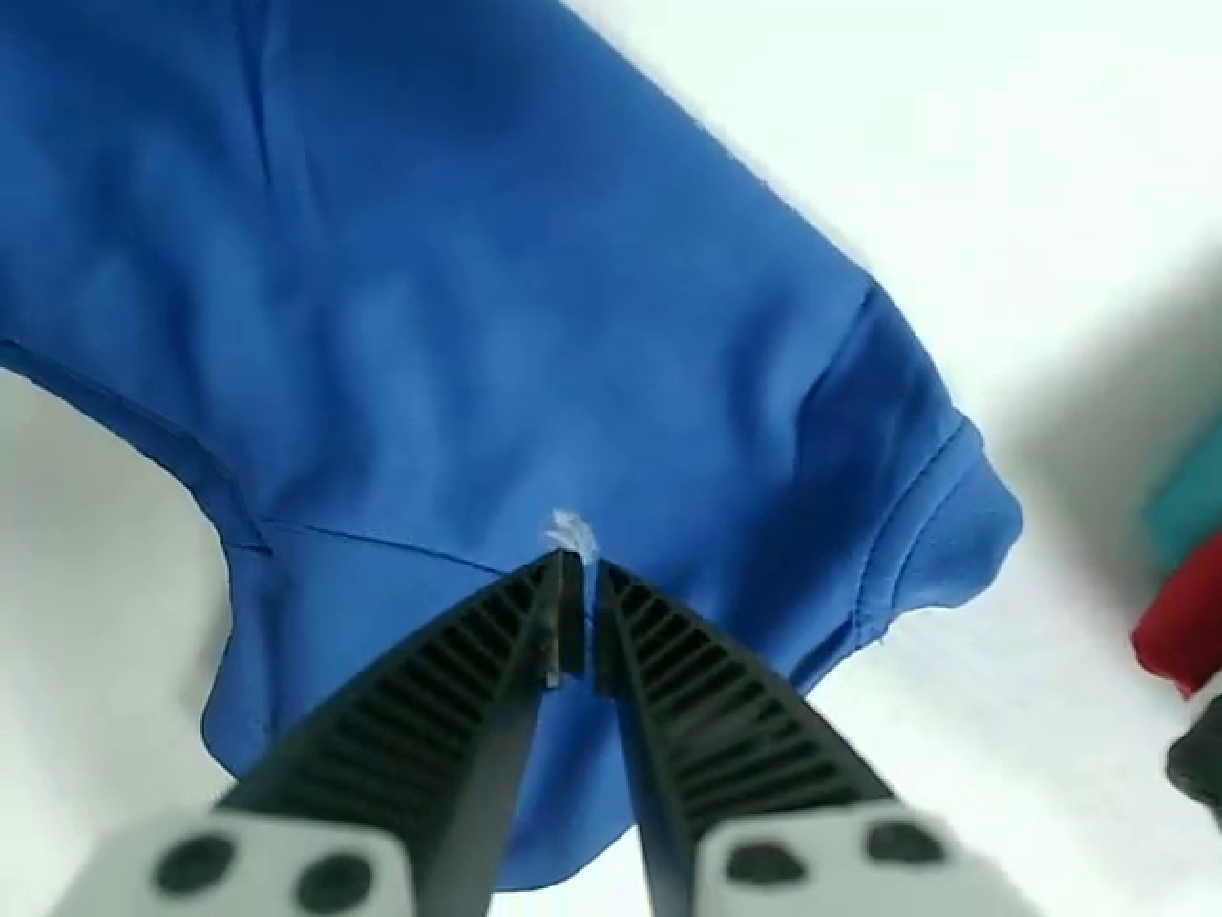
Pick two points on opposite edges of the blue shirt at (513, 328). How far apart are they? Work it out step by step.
True span ~ 19.5 cm
Opposite edges: (62, 395), (868, 277)
Span in the image = sqrt((868 - 62)**2 + (395 - 277)**2) = 815 px
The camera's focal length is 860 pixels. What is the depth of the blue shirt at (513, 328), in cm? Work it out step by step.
Depth = focal length * true span / span in the image = 860 * 19.5 / 815 = 20.6 cm
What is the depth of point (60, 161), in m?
0.20
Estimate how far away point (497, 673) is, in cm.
10.6
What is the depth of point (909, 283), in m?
0.21
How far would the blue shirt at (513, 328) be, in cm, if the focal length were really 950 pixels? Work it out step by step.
Depth = focal length * true span / span in the image = 950 * 19.5 / 815 = 22.7 cm
